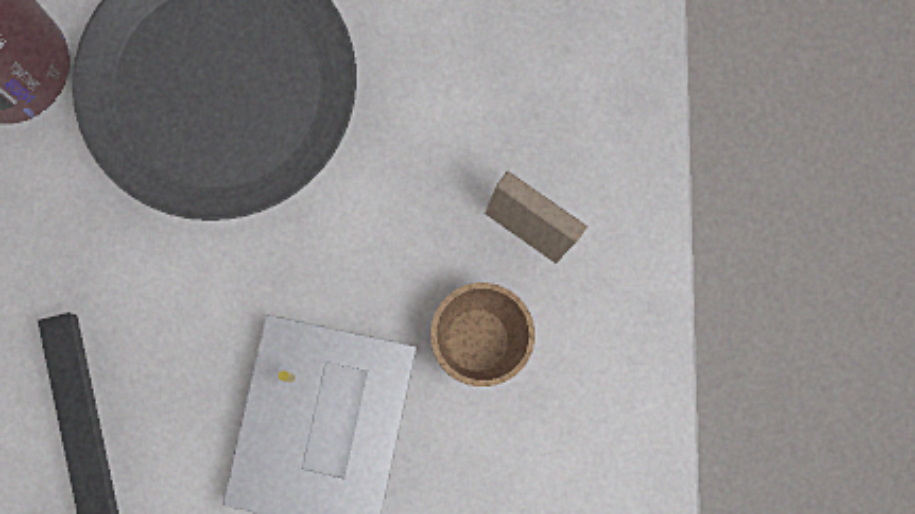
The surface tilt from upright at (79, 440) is 90 degrees.
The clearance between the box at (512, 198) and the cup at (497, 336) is 0.03 m.
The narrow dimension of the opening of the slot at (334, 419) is 0.02 m.
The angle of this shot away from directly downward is 9 degrees.
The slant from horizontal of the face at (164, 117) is 0 degrees.
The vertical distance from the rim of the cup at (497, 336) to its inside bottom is 0.04 m.
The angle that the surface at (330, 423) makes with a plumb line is 90 degrees.
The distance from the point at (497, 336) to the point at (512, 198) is 0.09 m.
